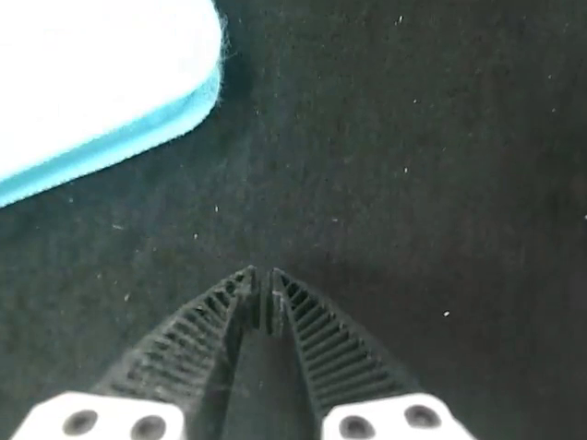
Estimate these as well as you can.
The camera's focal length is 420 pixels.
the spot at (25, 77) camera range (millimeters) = 151
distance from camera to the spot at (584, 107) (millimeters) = 150
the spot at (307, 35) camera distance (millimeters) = 156
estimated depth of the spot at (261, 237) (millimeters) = 143
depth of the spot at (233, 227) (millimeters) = 144
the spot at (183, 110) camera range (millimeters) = 152
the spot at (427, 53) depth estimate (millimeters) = 154
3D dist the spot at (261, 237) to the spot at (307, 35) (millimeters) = 78
